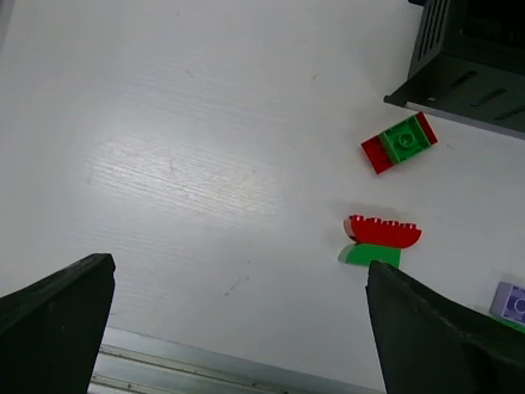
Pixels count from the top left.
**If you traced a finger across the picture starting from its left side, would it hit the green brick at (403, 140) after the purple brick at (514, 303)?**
no

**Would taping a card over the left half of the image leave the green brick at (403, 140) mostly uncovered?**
yes

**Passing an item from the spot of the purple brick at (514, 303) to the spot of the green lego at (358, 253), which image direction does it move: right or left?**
left

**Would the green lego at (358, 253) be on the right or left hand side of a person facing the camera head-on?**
left

